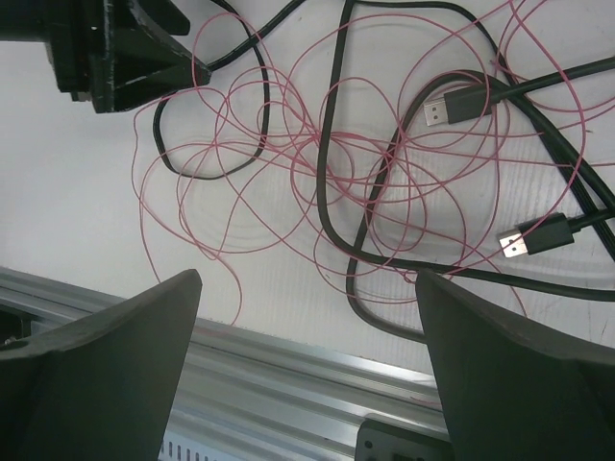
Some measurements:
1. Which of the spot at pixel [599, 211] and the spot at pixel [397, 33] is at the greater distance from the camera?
spot at pixel [397, 33]
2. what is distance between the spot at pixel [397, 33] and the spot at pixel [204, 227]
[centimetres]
21.9
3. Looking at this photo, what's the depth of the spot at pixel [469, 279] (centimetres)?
25.9
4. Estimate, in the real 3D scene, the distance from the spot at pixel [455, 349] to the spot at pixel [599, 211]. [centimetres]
17.9
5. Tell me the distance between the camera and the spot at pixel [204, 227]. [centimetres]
33.6
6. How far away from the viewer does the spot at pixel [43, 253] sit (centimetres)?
42.6
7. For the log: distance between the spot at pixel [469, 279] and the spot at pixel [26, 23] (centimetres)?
30.1
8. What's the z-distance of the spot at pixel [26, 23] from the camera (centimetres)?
19.4
